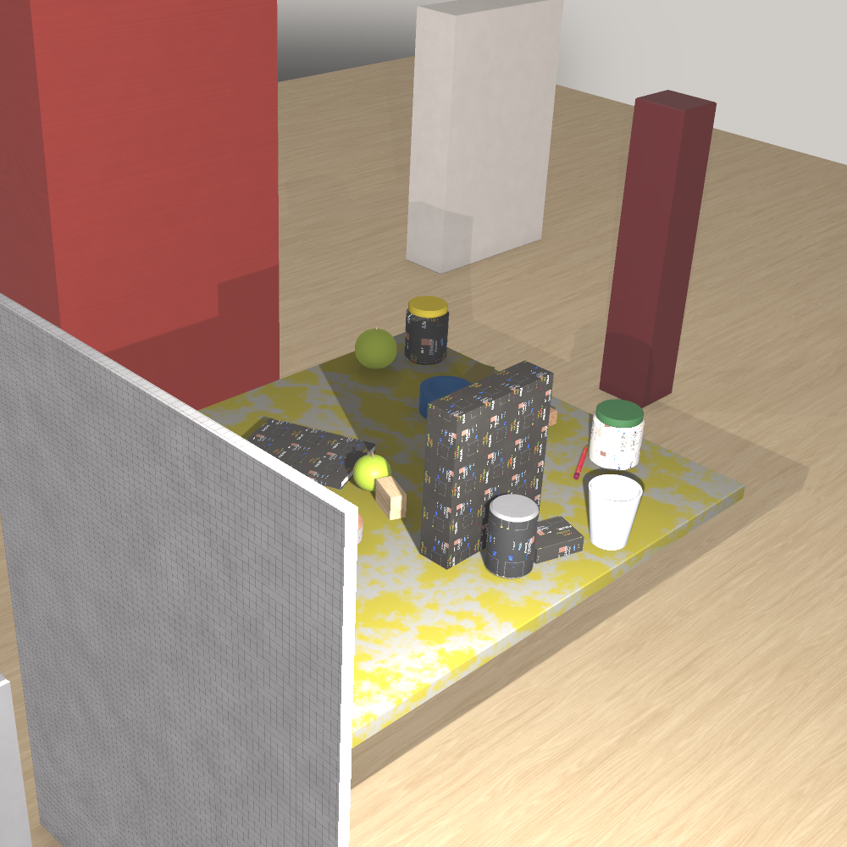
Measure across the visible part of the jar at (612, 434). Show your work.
Actual span ~ 8.5 cm
Edges: (591, 431), (641, 438)
Apparent span = sqrt((641 - 591)**2 + (438 - 431)**2) = 50 px
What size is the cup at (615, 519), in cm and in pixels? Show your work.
Actual span ~ 11.8 cm
Edges: (615, 474), (615, 549)
Apparent span = 549 - 474 = 75 px
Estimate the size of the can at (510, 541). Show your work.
Actual span ~ 12.5 cm
Edges: (507, 577), (515, 495)
Apparent span = sqrt((515 - 507)**2 + (577 - 495)**2) = 82 px
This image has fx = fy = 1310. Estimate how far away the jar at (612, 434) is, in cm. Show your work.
Depth = focal length * actual span / apparent span = 1310 * 8.5 / 50 = 222.7 cm
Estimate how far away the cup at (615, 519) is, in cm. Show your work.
Depth = focal length * actual span / apparent span = 1310 * 11.8 / 75 = 206.1 cm
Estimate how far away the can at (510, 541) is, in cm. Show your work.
Depth = focal length * actual span / apparent span = 1310 * 12.5 / 82 = 199.7 cm
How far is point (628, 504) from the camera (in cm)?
201.3
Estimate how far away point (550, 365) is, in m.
4.387
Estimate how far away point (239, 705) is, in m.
1.804
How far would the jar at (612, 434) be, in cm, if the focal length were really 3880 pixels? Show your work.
Depth = focal length * actual span / apparent span = 3880 * 8.5 / 50 = 659.6 cm
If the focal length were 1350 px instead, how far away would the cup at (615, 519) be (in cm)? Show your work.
Depth = focal length * actual span / apparent span = 1350 * 11.8 / 75 = 212.4 cm
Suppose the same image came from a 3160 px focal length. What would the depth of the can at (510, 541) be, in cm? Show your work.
Depth = focal length * actual span / apparent span = 3160 * 12.5 / 82 = 481.7 cm
